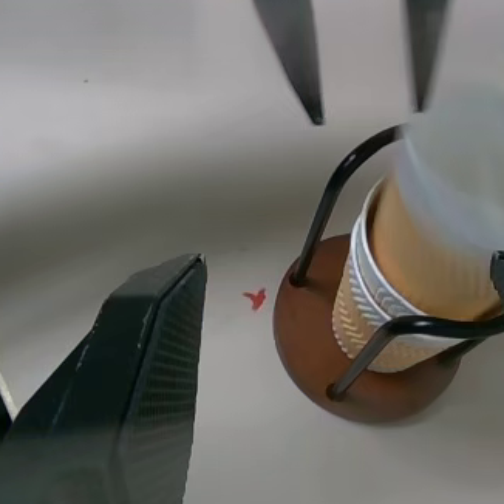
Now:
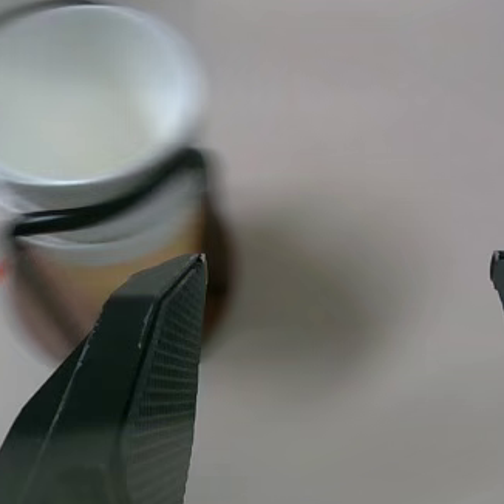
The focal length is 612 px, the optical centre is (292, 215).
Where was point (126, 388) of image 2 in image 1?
on the gripper
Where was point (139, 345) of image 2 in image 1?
on the gripper
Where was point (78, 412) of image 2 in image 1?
on the gripper
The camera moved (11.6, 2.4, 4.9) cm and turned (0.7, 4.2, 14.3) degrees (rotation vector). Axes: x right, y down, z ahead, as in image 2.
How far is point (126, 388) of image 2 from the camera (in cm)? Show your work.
Match in image 1: it moves with the camera, so can't triangulate
Depth ≈ 6.5 cm
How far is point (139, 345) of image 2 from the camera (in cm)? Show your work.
Match in image 1: it moves with the camera, so can't triangulate
Depth ≈ 7.0 cm
